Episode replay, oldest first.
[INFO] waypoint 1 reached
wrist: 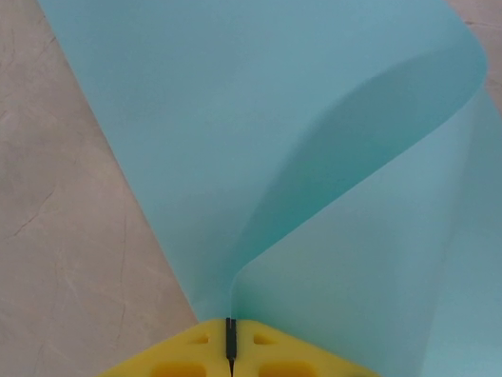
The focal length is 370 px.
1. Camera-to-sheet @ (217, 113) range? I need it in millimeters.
Its depth is about 101 mm.
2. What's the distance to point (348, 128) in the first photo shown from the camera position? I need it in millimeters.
Somewhere near 101 mm.
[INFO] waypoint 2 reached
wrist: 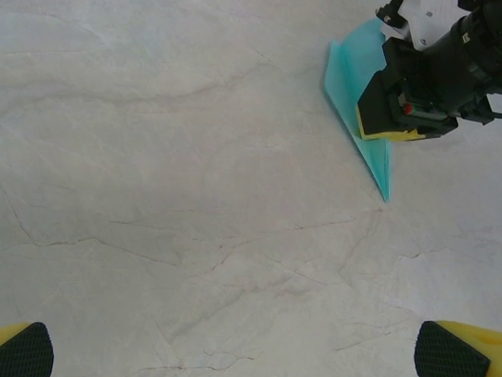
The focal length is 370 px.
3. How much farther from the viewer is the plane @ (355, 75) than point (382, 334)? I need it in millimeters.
The gap is 102 mm.
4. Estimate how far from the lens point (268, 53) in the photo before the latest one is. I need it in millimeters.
The depth is 102 mm.
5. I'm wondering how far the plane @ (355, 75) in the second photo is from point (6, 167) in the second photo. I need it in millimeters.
That's roughly 340 mm.
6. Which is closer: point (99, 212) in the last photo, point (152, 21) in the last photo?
Point (99, 212) in the last photo is closest.
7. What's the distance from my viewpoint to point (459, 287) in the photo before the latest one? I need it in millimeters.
99 mm from the camera.
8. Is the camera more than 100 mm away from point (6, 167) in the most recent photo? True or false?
true
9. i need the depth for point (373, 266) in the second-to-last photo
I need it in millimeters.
I'd say 99 mm.
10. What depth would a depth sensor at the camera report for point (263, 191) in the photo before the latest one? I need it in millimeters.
Roughly 100 mm.
